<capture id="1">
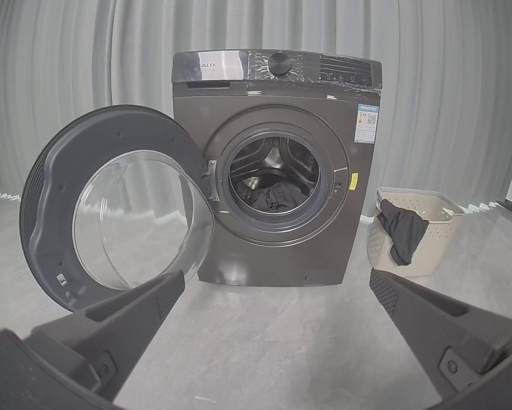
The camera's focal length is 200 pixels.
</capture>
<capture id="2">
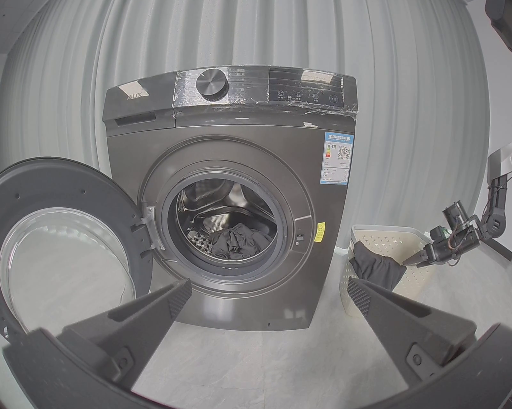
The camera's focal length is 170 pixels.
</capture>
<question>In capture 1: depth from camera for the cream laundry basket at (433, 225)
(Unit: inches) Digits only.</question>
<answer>25.0</answer>
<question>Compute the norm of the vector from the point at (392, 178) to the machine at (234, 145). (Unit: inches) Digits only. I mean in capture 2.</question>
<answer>42.9</answer>
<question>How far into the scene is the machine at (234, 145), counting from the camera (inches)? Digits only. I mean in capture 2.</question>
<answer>12.9</answer>
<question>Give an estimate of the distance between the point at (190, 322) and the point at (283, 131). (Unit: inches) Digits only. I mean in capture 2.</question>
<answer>29.3</answer>
